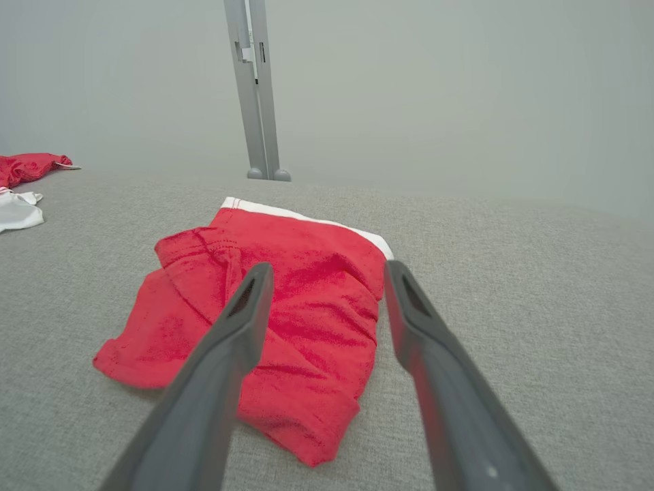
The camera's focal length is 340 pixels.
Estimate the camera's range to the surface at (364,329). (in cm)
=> roughly 21.5 cm
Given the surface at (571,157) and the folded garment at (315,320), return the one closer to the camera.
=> the folded garment at (315,320)
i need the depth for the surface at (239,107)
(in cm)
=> roughly 73.2 cm
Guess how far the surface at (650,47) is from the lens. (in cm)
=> roughly 55.3 cm
